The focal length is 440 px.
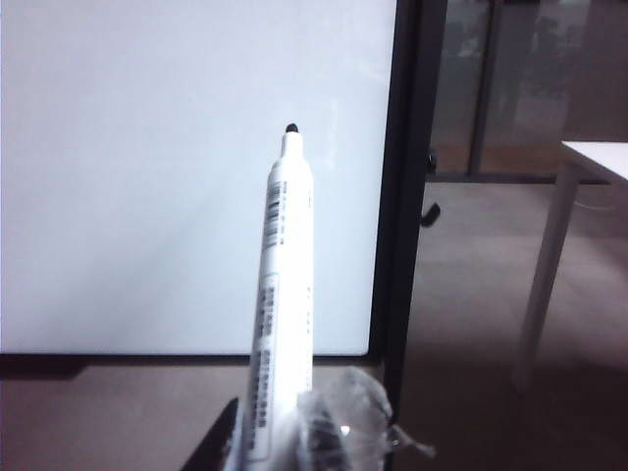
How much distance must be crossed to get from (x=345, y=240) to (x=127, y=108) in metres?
0.228

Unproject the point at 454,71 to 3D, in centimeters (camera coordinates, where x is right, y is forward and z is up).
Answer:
(86.6, 287.1, 104.4)

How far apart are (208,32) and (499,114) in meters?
2.976

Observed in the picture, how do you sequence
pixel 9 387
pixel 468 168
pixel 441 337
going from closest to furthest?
1. pixel 9 387
2. pixel 441 337
3. pixel 468 168

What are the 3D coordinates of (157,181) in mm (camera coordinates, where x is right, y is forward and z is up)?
(-148, 408, 48)

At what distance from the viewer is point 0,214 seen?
1.365ft

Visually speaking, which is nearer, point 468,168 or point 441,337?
point 441,337

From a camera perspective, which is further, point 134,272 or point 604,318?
point 604,318

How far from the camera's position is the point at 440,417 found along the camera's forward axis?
4.146 ft

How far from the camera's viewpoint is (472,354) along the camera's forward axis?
1.501 metres

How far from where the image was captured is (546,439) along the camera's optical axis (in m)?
1.194

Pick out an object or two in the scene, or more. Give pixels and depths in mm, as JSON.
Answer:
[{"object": "marker pen", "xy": [281, 295], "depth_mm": 105}, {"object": "white desk", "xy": [600, 154], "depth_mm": 1000}, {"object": "pale leg", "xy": [544, 275], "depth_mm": 1190}]

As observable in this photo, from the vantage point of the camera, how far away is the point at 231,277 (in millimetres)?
450

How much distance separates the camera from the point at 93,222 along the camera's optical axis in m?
0.422

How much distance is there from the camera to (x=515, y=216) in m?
2.605

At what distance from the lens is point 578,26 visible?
2.723m

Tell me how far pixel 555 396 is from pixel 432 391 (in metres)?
0.360

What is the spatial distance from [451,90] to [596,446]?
2.308 m
